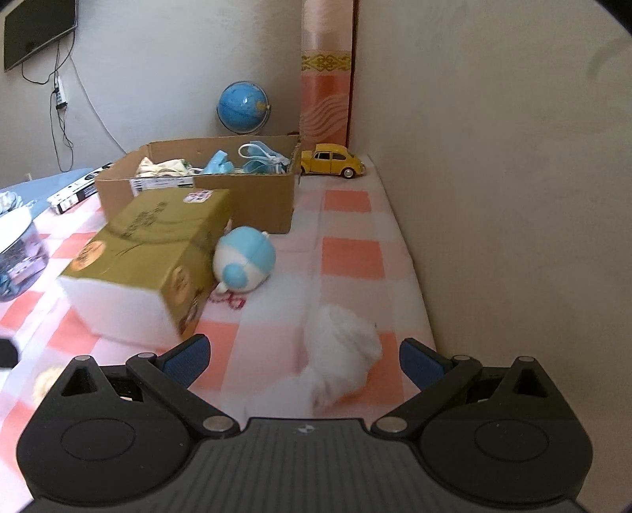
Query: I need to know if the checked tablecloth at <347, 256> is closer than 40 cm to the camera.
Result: Yep.
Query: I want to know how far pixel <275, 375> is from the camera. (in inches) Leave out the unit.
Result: 6.8
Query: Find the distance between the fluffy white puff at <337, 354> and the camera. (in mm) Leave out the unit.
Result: 139
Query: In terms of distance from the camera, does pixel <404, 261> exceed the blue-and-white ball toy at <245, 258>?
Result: Yep.
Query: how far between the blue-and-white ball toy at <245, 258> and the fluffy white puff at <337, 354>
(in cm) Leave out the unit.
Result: 10.0
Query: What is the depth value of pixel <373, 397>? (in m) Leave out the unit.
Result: 0.160
